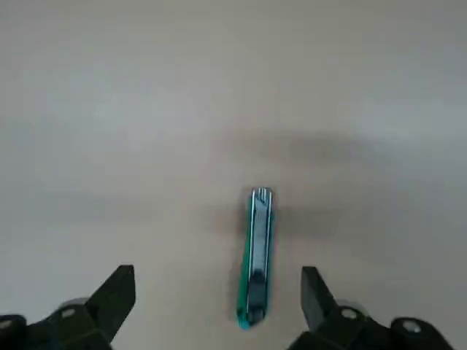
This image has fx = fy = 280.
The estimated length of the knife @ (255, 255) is 7 inches.
